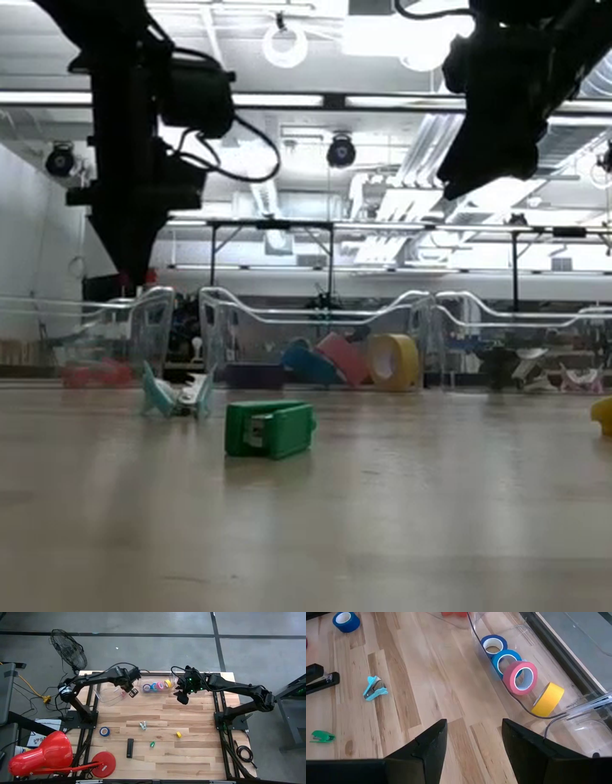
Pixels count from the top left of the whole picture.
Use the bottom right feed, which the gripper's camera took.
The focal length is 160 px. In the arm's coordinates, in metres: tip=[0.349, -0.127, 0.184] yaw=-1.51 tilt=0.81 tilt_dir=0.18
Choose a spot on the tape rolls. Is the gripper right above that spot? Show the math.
Tape rolls: pixel (514, 673)
Spot straight below the gripper: (480, 754)
Gap right in the image ≈ 0.068 m
Gap up in the image ≈ 0.129 m
Image right, in the arm's axes = (cos(yaw), sin(yaw)) = (cos(-1.51), sin(-1.51)) = (0.061, -0.998)
Image up, in the arm's axes = (-sin(yaw), cos(yaw)) = (0.998, 0.061)
Move = gap right × image right + gap up × image up = 0.068 × (0.061, -0.998) + 0.129 × (0.998, 0.061) = (0.133, -0.060) m
New position = tip + move = (0.349, -0.127) + (0.133, -0.060) = (0.482, -0.187) m
Length of the move = √(0.133² + (-0.060)²) = 0.146 m
Lined up (within 0.02 m)? 0.146 ≥ 0.02, so no
